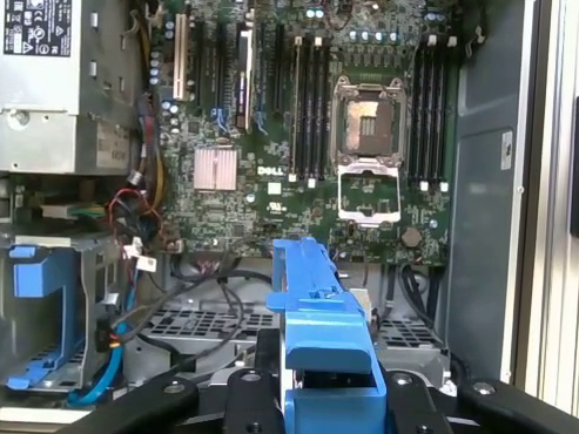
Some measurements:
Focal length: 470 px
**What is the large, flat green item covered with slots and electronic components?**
A computer motherboard.

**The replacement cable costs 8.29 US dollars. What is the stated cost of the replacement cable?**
8.29 US dollars.

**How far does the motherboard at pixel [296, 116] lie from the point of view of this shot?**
Around 19 in.

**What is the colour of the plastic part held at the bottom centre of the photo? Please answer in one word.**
Blue

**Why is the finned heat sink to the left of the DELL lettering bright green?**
It is pale pinkish-silver, not green.

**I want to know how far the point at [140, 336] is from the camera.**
Roughly 16 in from the viewpoint.

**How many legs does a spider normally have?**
A spider normally has eight legs.

